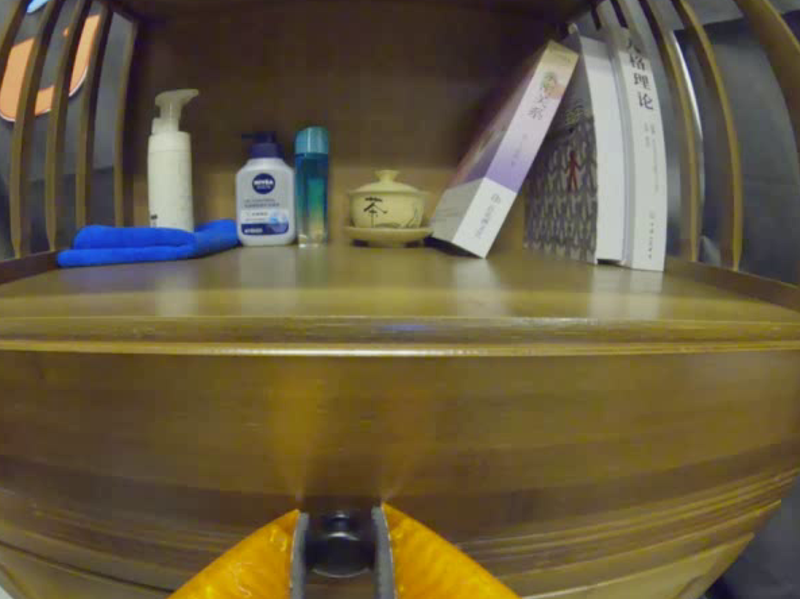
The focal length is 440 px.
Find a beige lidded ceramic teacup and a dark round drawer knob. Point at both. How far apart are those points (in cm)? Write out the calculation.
Beige lidded ceramic teacup: at (389, 204), depth ≈ 36.7 cm
Dark round drawer knob: at (339, 552), depth ≈ 11.9 cm
Difference in the image plane ≈ 21.8 cm
Depth difference = 36.7 - 11.9 = 24.8 cm
Distance = sqrt(difference in the image plane^2 + depth difference^2) = sqrt(21.8^2 + 24.8^2) = 33.0 cm
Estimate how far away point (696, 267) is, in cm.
24.1
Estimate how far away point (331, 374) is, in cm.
12.2
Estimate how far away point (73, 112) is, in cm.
31.1
